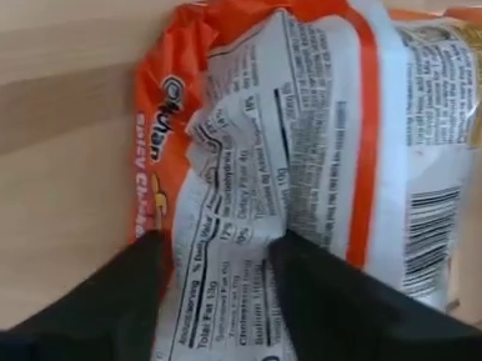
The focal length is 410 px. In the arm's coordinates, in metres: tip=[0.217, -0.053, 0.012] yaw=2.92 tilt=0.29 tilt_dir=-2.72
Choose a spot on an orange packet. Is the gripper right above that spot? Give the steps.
Orange packet: at (311, 161)
Spot straight below the gripper: (223, 243)
Gap right in the picture ≈ 0.016 m
Gap up in the picture ≈ 0.024 m
Picture right, in the arm's axes = (cos(yaw), sin(yaw)) = (cos(2.92), sin(2.92)) = (-0.976, 0.220)
Picture up, in the arm's axes = (-sin(yaw), cos(yaw)) = (-0.220, -0.976)
Move = gap right × picture right + gap up × picture up = 0.016 × (-0.976, 0.220) + 0.024 × (-0.220, -0.976) = (-0.021, -0.020) m
New position = tip + move = (0.217, -0.053) + (-0.021, -0.020) = (0.196, -0.073) m
Length of the move = √((-0.021)² + (-0.020)²) = 0.029 m
Lined up (within 0.02 m)? 0.029 ≥ 0.02, so no
